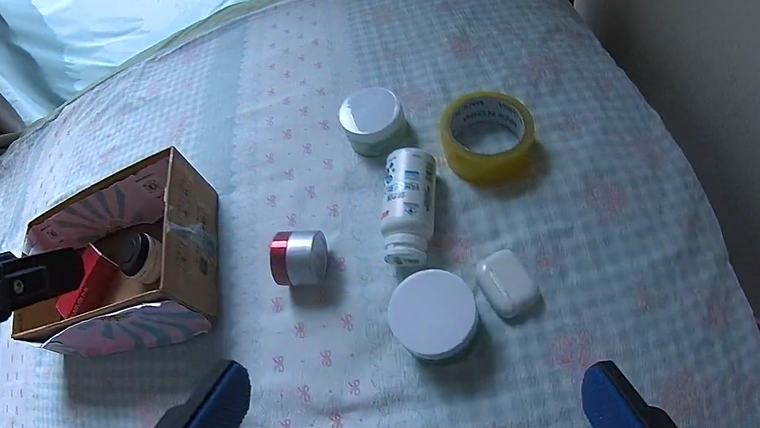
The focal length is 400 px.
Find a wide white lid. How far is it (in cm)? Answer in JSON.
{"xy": [432, 310], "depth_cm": 29.9}
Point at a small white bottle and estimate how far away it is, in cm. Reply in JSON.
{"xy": [407, 215], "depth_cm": 34.1}
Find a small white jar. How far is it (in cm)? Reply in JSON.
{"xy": [372, 119], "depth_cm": 39.6}
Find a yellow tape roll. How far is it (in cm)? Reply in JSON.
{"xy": [479, 108], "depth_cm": 40.0}
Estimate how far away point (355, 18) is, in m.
0.537
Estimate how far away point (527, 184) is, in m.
0.380
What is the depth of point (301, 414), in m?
0.326
